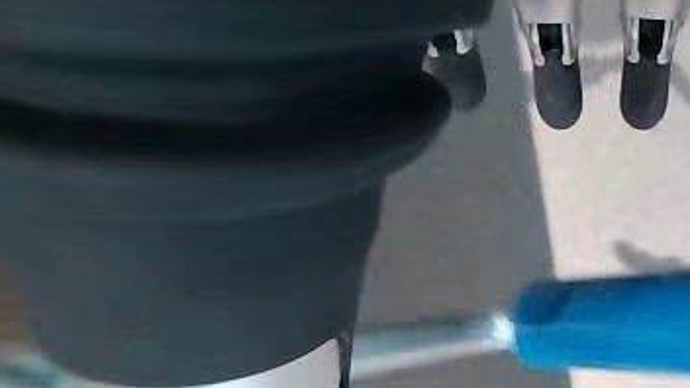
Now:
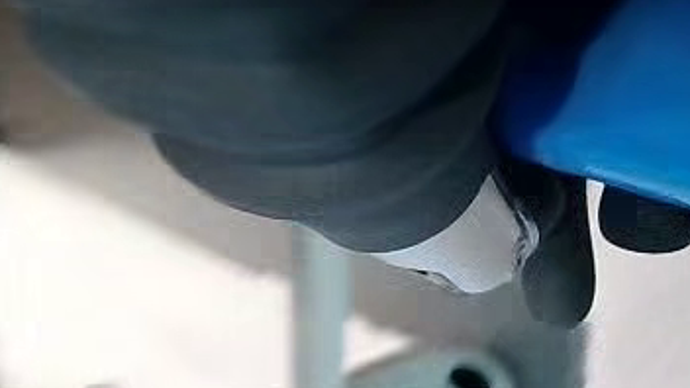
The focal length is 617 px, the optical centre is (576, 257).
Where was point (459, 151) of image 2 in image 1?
on the gripper
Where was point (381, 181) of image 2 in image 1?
on the gripper
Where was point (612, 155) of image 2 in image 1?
moved
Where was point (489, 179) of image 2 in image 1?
on the gripper
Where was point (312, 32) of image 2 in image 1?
on the gripper
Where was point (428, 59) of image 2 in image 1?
on the gripper
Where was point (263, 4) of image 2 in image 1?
on the gripper
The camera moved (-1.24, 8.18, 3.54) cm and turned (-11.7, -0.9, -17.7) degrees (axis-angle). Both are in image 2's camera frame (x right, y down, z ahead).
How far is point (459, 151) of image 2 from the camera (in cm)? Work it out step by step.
In image 1: it moves with the camera, so can't triangulate
Depth: about 7.7 cm
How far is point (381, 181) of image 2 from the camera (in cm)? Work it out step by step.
In image 1: it moves with the camera, so can't triangulate
Depth: about 7.3 cm
